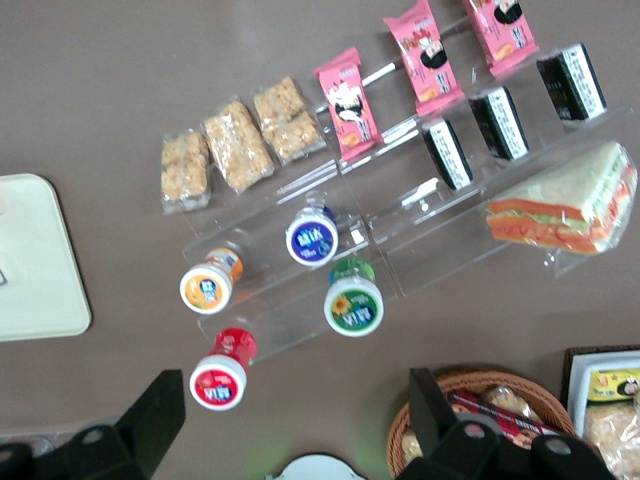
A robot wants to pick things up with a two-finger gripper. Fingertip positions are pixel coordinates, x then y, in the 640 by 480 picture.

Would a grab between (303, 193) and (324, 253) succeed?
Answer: No

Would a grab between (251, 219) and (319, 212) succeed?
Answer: No

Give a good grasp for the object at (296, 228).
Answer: [[283, 246], [338, 210]]

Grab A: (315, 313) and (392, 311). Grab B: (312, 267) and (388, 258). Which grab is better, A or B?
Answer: A

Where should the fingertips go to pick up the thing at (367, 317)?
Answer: [[316, 299], [390, 293]]

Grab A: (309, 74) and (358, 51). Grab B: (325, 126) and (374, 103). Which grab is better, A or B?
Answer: B

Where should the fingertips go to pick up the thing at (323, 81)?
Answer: [[323, 118], [373, 101]]

